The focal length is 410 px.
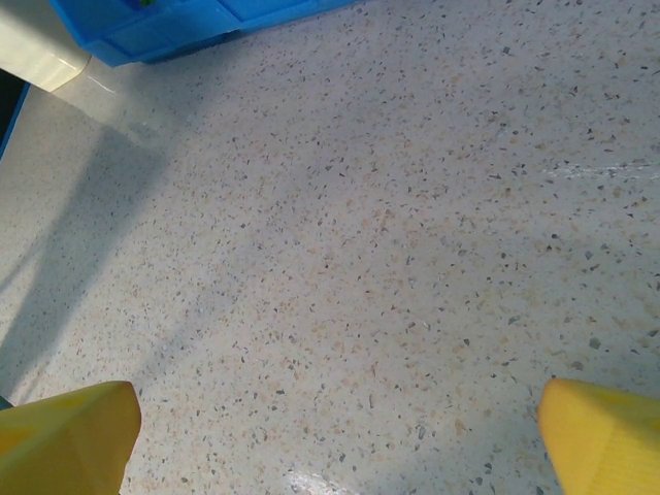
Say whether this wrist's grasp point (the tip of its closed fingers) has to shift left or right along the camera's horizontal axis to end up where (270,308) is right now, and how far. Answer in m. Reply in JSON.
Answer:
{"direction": "left", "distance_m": 0.037}

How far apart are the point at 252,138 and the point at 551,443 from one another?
0.258m

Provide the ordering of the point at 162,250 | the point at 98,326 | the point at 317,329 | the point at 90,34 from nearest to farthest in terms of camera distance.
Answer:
the point at 317,329 → the point at 162,250 → the point at 98,326 → the point at 90,34

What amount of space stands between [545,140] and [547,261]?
5.5 cm

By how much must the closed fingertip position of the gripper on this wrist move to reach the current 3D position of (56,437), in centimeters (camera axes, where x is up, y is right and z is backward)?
(0.3, -4.8, 2.6)

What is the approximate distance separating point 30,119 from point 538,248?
0.696 m

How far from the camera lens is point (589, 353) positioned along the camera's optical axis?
148 mm

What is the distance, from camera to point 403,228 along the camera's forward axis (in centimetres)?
20.4

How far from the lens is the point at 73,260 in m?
0.387

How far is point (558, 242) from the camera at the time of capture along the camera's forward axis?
163mm

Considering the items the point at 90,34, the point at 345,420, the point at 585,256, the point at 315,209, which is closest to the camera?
the point at 585,256

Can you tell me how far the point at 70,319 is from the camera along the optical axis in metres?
0.360

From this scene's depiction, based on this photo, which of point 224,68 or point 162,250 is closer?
point 162,250

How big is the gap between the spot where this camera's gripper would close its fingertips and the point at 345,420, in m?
0.109

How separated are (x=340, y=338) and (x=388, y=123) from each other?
0.399 ft

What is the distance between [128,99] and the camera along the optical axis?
41.9 cm

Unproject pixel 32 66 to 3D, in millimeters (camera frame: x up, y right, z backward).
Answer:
(236, -381, -509)

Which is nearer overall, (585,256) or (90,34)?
(585,256)

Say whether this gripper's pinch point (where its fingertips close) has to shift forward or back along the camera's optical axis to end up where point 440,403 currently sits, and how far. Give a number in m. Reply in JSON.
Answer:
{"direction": "forward", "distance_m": 0.078}

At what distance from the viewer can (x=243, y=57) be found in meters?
0.323

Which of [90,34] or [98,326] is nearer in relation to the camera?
[98,326]

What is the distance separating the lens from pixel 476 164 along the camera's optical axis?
19.2 cm

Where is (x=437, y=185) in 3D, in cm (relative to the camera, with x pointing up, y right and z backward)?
(3.3, 5.3, -20.0)

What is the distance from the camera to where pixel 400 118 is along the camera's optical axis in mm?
223

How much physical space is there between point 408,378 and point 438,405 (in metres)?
0.017

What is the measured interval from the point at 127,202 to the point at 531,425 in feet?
1.152

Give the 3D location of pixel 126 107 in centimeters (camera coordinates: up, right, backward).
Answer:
(15.0, -21.4, -41.7)
